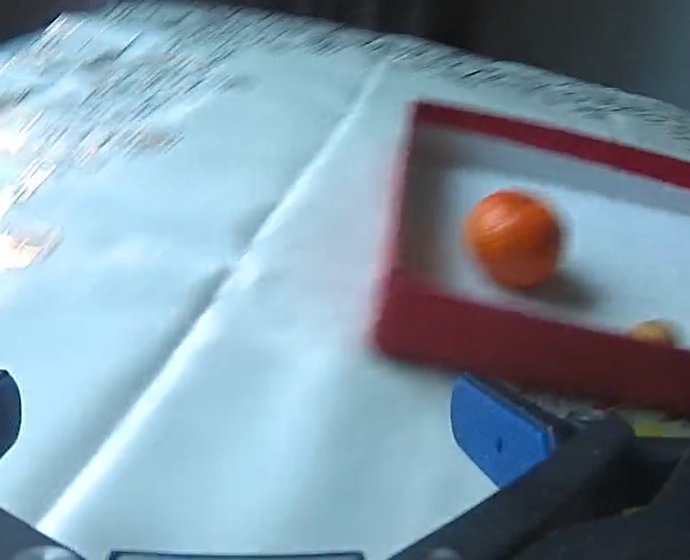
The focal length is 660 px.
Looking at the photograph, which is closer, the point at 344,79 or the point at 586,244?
the point at 586,244

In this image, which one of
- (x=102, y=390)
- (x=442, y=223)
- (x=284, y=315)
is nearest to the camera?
(x=102, y=390)

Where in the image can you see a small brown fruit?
(650, 332)

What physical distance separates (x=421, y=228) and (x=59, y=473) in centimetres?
19.6

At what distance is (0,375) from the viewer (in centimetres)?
12.1

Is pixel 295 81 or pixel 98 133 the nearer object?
pixel 98 133

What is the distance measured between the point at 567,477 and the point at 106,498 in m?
0.128

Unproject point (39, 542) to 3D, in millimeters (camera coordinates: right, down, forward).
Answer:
(-33, 31, 64)

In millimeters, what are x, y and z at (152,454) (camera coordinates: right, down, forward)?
(-54, 52, 181)

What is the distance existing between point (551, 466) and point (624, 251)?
266 millimetres

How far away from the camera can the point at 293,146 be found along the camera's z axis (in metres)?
0.364

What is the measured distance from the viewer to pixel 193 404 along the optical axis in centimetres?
20.1

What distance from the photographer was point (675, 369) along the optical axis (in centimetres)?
21.3

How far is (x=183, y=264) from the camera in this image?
25.8 centimetres

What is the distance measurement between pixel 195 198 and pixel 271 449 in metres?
0.149

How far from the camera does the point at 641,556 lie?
2.50 inches

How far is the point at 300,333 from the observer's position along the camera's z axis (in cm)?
23.7

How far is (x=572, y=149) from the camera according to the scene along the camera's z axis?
1.207 feet
